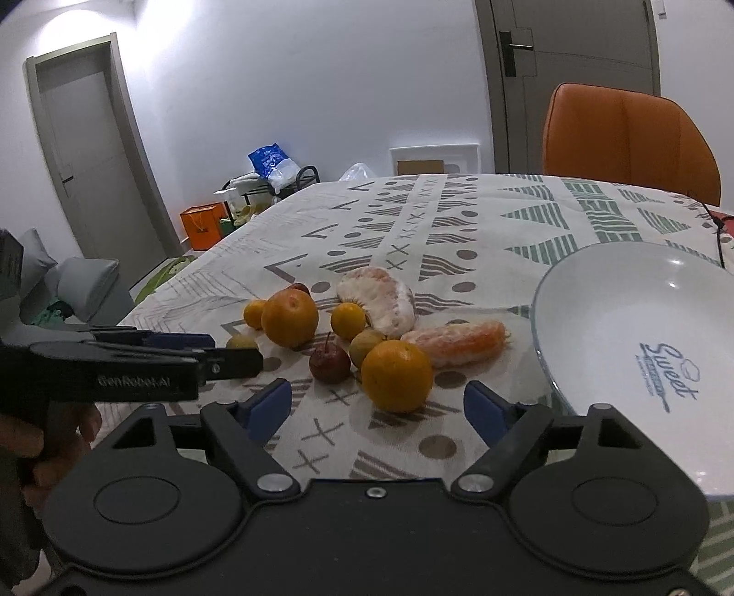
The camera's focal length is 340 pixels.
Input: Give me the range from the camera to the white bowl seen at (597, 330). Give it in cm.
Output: 18.9 cm
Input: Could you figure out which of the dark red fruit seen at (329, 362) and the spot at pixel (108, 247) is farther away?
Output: The spot at pixel (108, 247)
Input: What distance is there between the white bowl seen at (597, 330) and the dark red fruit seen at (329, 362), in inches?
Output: 6.8 in
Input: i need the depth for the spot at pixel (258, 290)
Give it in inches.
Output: 12.3 in
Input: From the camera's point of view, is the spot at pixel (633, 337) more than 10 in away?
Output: No
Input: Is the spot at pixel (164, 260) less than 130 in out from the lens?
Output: Yes
